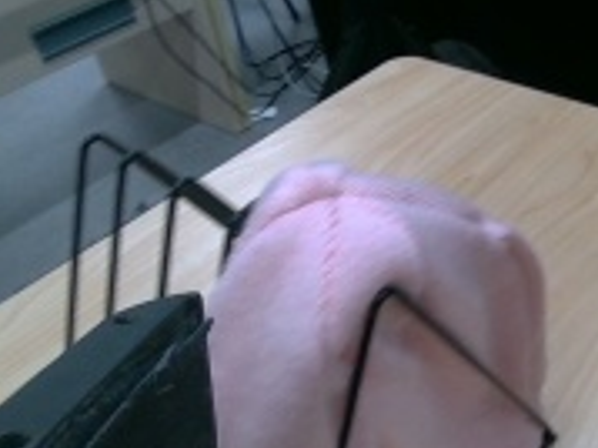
Input: If I drew a straight line from the surface at (118,1) to the surface at (542,178), how long would it be (m)? Answer in JSON.
Output: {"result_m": 1.225}
Input: Determine whether the surface at (51,382) is located at a distance greater than 0.03 m from the camera. Answer in JSON.
Output: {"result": true}
Input: Is the surface at (542,178) further back in the scene than the surface at (118,1)? Answer in JSON.
Output: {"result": false}
Input: what is distance of the surface at (262,48) to the camera
(in m) Answer in JSON.
Output: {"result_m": 2.083}
